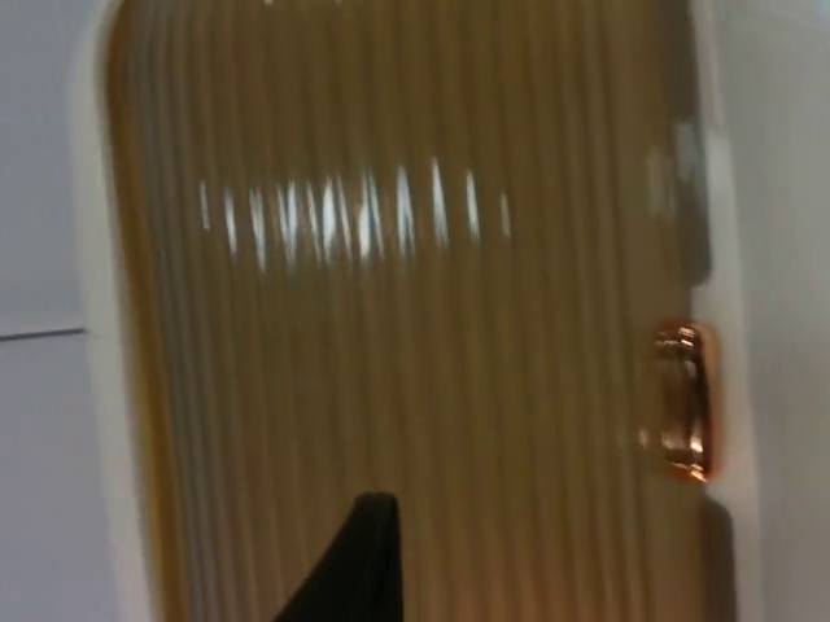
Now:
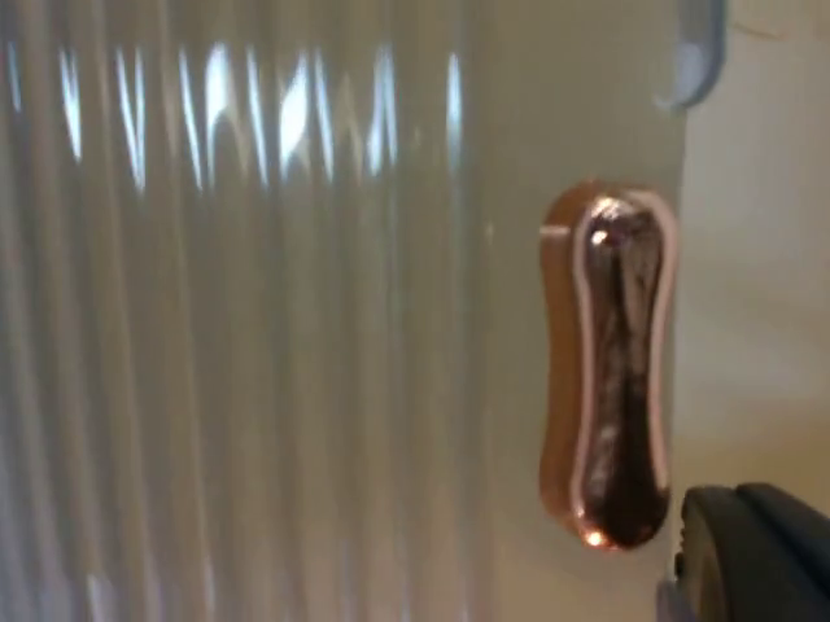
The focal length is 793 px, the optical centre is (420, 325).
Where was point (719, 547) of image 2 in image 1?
on the gripper
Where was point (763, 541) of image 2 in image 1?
on the gripper
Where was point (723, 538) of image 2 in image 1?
on the gripper
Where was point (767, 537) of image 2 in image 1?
on the gripper
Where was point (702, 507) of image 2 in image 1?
on the gripper
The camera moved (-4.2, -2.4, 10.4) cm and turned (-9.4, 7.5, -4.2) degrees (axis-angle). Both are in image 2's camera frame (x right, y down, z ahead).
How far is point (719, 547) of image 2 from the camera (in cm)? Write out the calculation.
Same point in image 1: it moves with the camera, so can't triangulate
Depth ≈ 9.9 cm
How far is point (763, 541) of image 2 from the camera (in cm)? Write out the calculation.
Same point in image 1: it moves with the camera, so can't triangulate
Depth ≈ 9.8 cm
